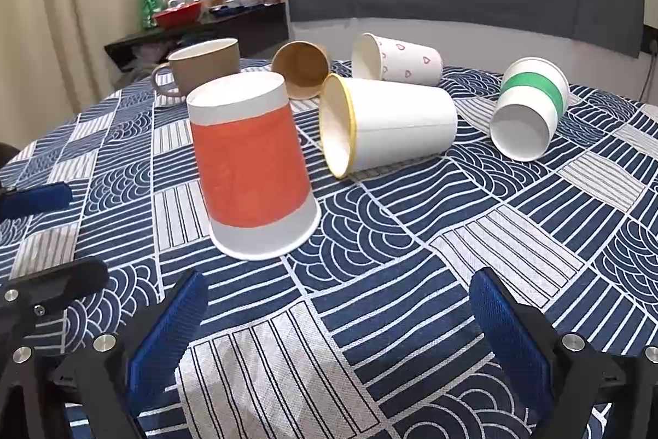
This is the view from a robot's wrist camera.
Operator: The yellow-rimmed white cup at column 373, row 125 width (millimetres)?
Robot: ~59 mm
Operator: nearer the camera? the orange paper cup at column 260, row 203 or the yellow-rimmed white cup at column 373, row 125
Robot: the orange paper cup
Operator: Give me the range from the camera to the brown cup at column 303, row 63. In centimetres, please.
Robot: ~40 cm
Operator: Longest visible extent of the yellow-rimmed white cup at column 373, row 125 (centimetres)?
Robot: ~11 cm
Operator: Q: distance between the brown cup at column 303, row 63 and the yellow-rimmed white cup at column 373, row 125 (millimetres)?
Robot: ~224 mm
